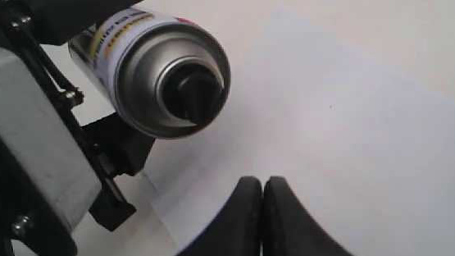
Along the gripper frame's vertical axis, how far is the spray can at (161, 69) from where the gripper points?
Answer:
2.5 centimeters up
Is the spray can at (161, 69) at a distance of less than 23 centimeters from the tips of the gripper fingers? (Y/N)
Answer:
Y
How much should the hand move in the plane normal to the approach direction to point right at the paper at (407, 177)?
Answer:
10.8 centimeters right, 7.0 centimeters down
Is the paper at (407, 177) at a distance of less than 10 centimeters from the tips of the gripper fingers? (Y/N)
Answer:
N
